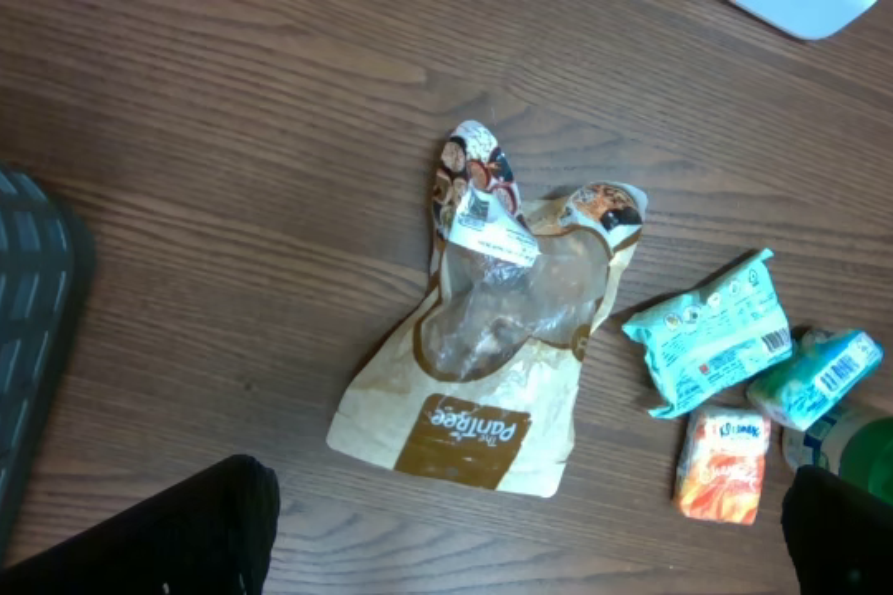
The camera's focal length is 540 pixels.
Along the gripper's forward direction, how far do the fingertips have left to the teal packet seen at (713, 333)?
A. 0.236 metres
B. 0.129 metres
A. 0.236 metres
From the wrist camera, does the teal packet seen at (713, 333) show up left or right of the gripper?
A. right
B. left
A. right
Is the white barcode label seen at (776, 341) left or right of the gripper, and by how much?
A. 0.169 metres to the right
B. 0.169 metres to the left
A. 0.169 metres to the right
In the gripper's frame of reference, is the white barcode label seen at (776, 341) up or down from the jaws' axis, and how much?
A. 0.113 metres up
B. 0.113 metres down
B. 0.113 metres down
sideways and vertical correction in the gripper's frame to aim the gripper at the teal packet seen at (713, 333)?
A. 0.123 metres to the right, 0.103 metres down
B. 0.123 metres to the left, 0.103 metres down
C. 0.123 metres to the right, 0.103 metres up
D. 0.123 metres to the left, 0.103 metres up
A. 0.123 metres to the right, 0.103 metres down
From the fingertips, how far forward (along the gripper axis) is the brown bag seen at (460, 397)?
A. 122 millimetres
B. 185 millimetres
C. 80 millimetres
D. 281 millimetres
B. 185 millimetres
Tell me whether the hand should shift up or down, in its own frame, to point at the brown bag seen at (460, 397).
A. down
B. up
A. down
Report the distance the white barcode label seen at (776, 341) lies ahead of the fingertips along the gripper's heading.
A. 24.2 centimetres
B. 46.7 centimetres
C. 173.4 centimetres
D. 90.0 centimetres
A. 24.2 centimetres
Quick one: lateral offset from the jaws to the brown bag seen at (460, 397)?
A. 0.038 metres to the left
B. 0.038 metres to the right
A. 0.038 metres to the left
